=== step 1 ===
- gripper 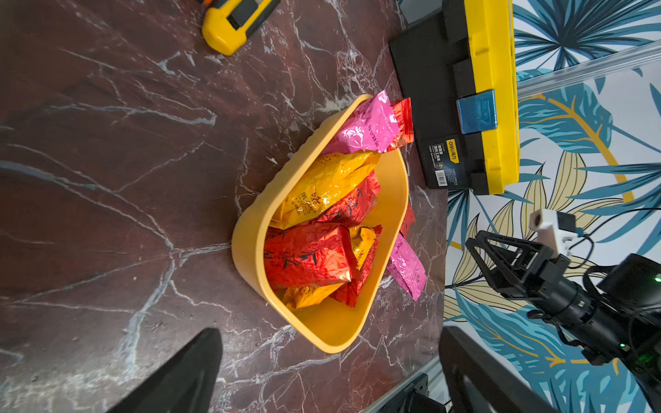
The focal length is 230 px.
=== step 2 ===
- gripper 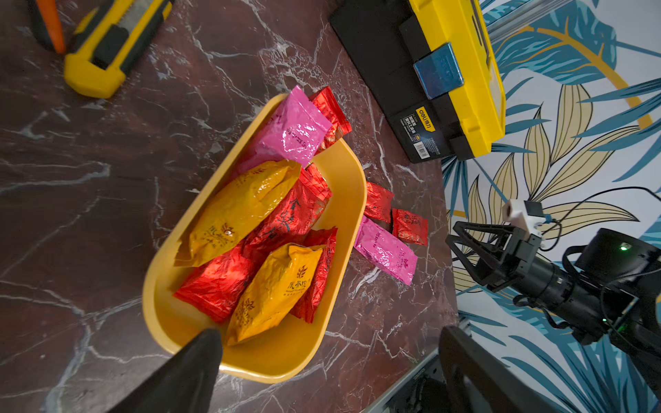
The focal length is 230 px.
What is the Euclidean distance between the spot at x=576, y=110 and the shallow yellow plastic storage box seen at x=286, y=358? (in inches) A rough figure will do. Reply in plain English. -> From the spot at x=576, y=110 to the shallow yellow plastic storage box seen at x=286, y=358 it is 30 inches.
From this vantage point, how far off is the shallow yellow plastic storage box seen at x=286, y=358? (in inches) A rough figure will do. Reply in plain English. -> In camera coordinates, the shallow yellow plastic storage box seen at x=286, y=358 has a depth of 9 inches.
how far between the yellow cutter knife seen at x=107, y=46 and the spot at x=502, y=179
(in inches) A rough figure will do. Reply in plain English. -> The actual distance between the yellow cutter knife seen at x=107, y=46 and the spot at x=502, y=179 is close to 31 inches.
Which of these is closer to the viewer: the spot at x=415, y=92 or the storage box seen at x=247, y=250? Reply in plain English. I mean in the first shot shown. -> Between the spot at x=415, y=92 and the storage box seen at x=247, y=250, the one that comes first in depth is the storage box seen at x=247, y=250.
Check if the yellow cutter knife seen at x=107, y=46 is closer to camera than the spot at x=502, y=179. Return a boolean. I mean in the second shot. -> true
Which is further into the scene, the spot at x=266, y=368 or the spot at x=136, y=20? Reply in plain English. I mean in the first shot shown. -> Of the spot at x=266, y=368 and the spot at x=136, y=20, the one with the larger depth is the spot at x=266, y=368.
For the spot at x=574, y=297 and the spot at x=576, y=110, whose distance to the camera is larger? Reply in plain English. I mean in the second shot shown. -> Ranking the spot at x=574, y=297 and the spot at x=576, y=110 by depth, the farther comes out as the spot at x=576, y=110.
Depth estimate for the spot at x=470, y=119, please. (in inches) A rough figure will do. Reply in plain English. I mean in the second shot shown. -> The spot at x=470, y=119 has a depth from the camera of 16 inches.
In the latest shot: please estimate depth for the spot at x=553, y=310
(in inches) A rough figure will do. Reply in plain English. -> By my estimate, the spot at x=553, y=310 is 13 inches from the camera.
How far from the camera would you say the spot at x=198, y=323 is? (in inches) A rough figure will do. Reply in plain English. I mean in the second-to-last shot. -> Measured from the camera, the spot at x=198, y=323 is 7 inches away.
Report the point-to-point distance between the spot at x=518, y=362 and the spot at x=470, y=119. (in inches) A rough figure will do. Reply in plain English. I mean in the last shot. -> Taking depth into account, the spot at x=518, y=362 and the spot at x=470, y=119 are 23 inches apart.
